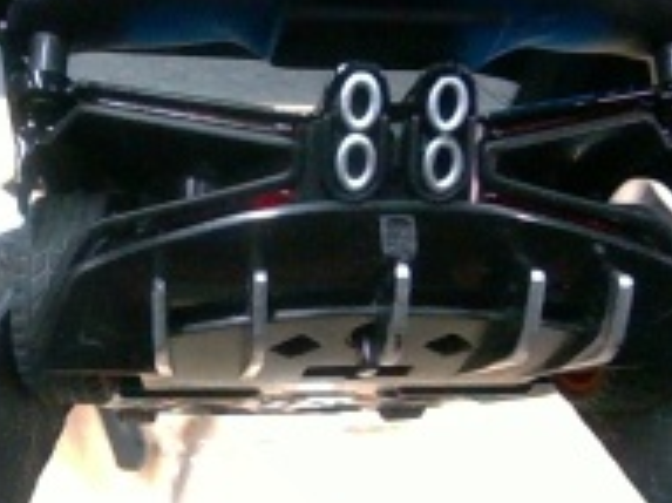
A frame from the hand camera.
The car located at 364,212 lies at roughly 0.07 m from the camera.
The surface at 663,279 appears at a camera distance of 0.08 m.
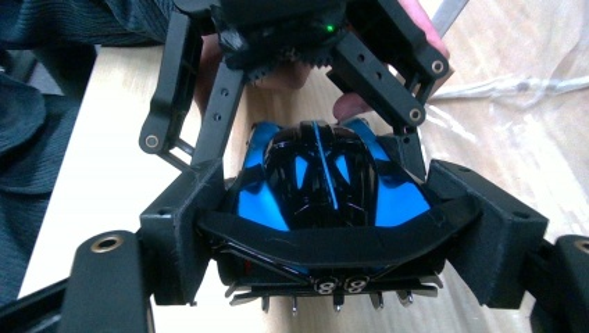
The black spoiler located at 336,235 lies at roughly 0.07 m from the camera.
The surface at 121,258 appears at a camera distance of 0.06 m.
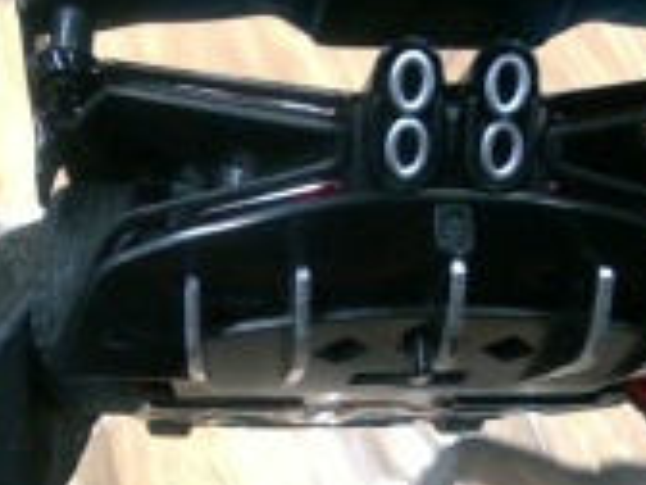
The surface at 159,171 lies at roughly 0.08 m from the camera.
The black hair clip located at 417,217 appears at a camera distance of 0.07 m.
